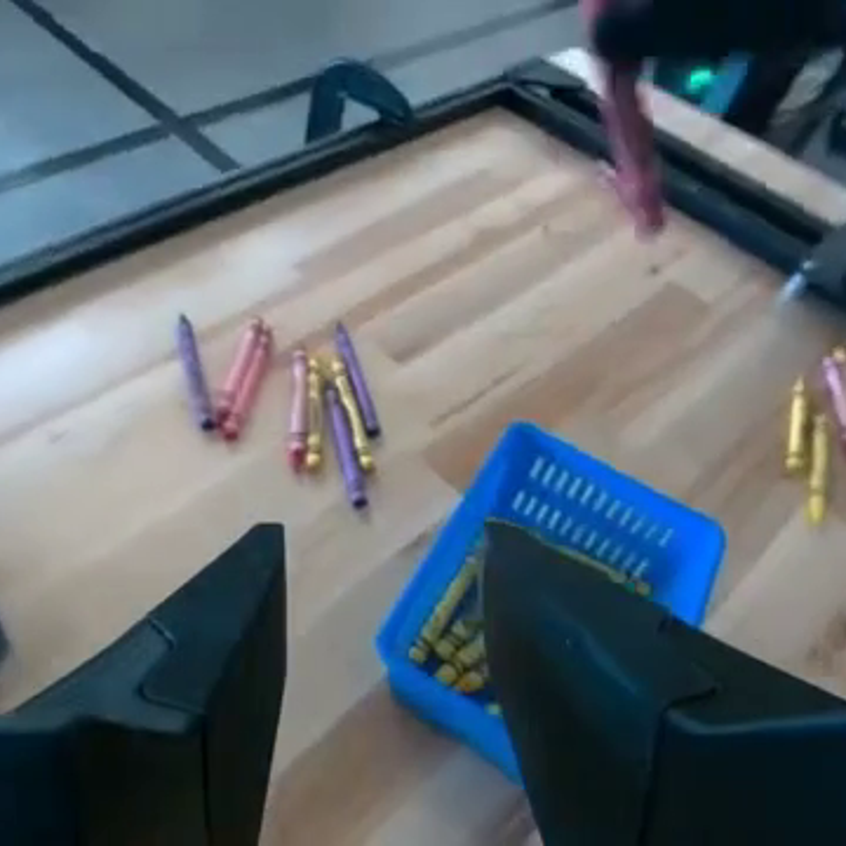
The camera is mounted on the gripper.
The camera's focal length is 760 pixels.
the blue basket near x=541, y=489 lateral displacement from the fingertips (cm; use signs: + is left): -10
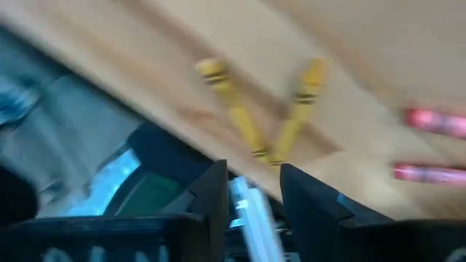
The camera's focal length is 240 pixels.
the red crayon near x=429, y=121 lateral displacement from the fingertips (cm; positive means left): -7
